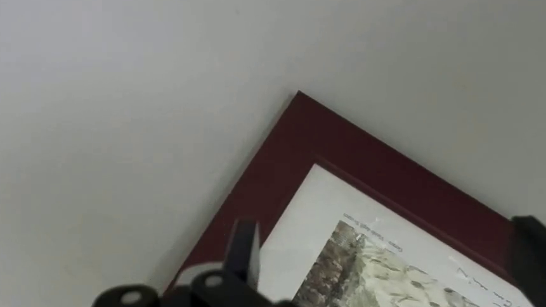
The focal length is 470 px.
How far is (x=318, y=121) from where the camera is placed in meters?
0.344

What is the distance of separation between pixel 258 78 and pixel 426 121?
0.438 feet

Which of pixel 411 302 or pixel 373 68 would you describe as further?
pixel 373 68

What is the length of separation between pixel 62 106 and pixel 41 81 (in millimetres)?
25

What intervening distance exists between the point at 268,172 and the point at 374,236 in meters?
0.091

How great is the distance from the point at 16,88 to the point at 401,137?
0.290 m

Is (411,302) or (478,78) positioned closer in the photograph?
(411,302)

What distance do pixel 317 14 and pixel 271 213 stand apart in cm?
16.1

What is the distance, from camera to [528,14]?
367 mm

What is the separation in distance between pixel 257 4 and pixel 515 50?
0.678 feet

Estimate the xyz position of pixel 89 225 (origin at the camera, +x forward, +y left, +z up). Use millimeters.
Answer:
(340, 132, -52)

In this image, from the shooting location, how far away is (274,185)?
0.335m

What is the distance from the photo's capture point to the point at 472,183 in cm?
34.7

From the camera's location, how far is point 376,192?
1.105 ft

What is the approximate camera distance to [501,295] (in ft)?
1.086

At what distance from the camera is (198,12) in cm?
36.8

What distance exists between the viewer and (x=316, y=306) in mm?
325

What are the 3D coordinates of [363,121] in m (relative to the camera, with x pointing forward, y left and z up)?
(0.355, -0.070, 0.025)

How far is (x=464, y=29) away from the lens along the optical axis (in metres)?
0.366

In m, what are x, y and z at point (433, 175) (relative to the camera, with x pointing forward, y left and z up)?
(0.339, -0.119, -0.016)
